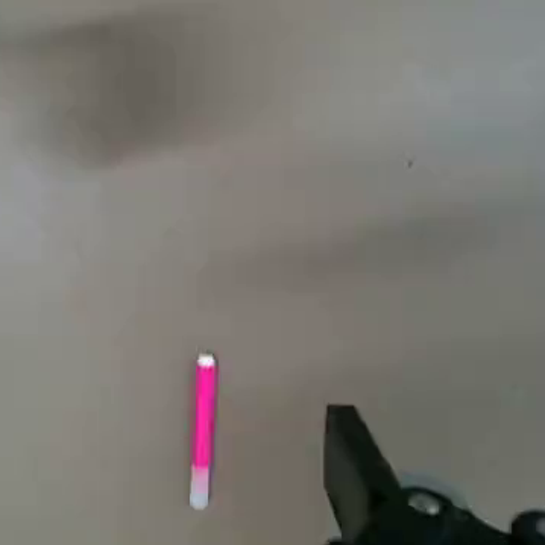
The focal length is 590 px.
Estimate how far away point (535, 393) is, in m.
0.510
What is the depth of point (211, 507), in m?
0.513
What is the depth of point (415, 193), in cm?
49.9
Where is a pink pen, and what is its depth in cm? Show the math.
Pixel: (204, 433)
Endpoints: (199, 509), (207, 354)
Span in pixels = √((207 - 199)² + (509 - 354)²) = 155 px
Real span ≈ 13.7 cm
Distance from the camera = focal length · real span / span in pixels = 590 · 13.7 / 155 = 52.1 cm
